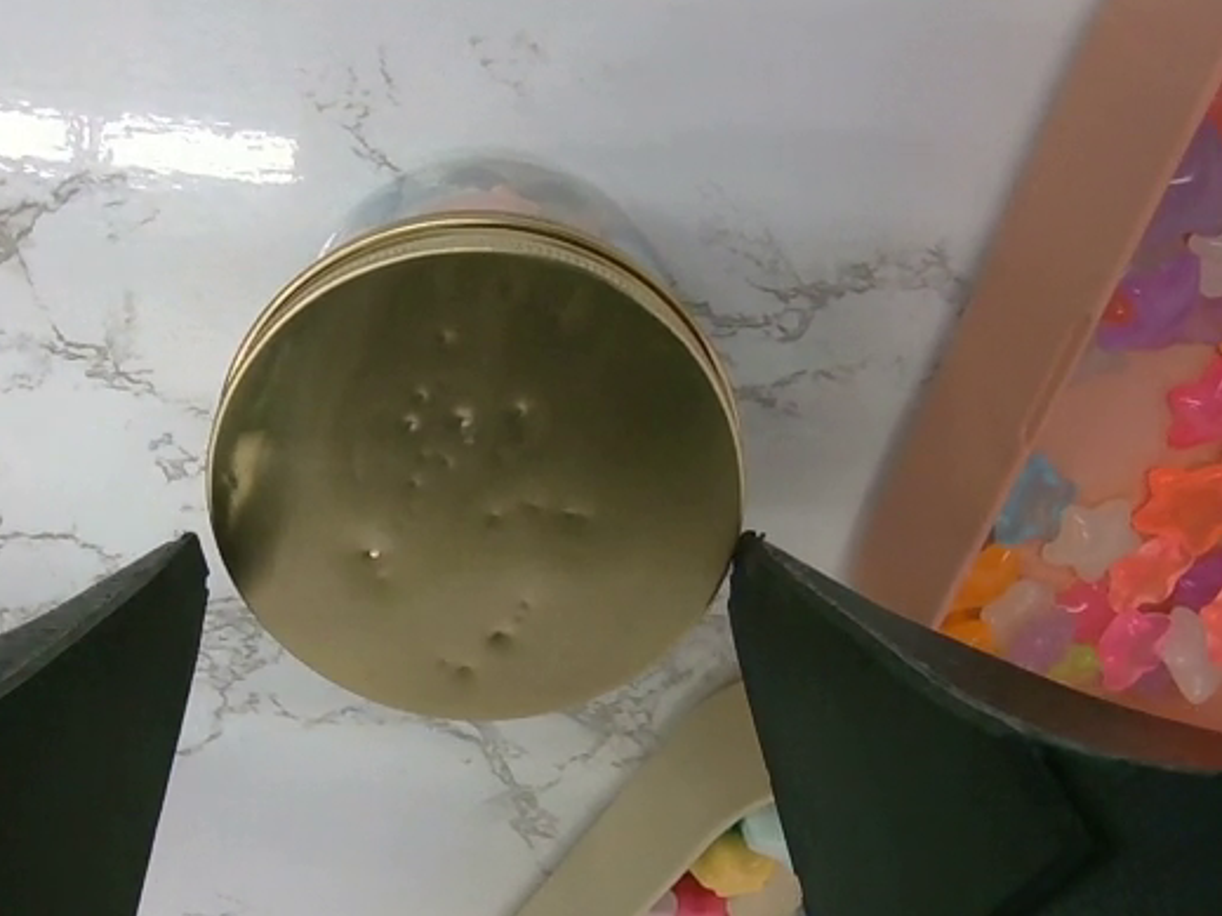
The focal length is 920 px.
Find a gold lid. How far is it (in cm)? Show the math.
Location: (479, 488)
Edge pixels: (210, 466), (738, 466)
Apparent size = 738 - 210 = 528 px
Actual size ≈ 7.9 cm
Depth = focal length · actual size / apparent size = 920 · 7.9 / 528 = 13.8 cm
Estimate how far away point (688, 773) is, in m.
0.226
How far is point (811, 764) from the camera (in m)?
0.114
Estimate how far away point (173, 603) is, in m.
0.135
